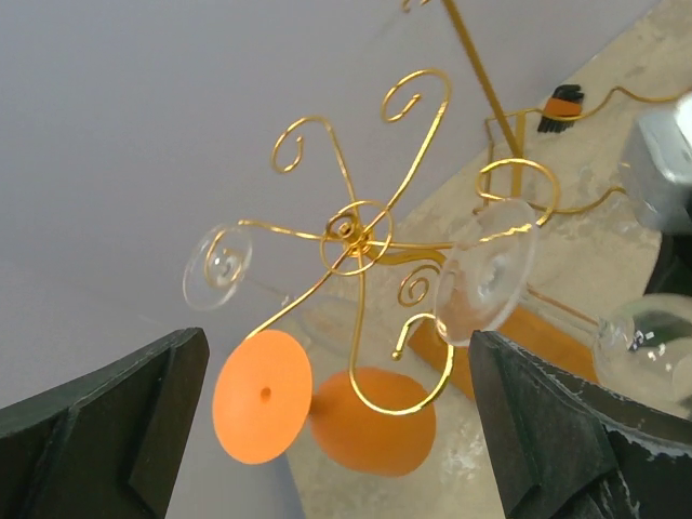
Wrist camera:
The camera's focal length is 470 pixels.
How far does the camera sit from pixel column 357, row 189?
It's roughly 672 millimetres from the lens.
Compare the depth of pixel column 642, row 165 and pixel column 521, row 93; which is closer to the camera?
Pretty sure it's pixel column 642, row 165.
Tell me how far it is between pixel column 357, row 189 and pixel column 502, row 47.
My estimate is 269 millimetres.
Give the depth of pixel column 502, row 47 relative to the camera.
Somewhere near 607 millimetres.
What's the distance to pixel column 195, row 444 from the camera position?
582 millimetres from the camera.
